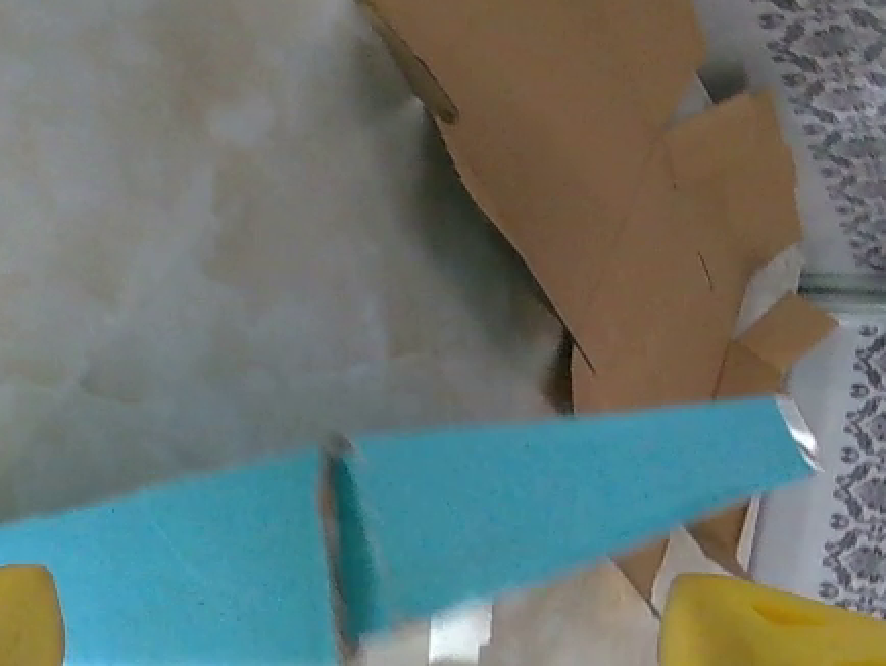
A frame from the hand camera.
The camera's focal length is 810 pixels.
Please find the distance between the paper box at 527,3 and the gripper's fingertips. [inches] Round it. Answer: Looks like 12 inches.
